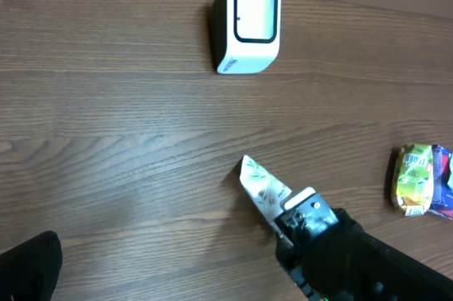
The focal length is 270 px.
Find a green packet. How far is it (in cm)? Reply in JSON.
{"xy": [413, 186], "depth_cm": 50.7}
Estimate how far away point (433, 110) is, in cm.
62.7
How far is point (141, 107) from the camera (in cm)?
38.3
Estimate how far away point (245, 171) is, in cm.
39.0
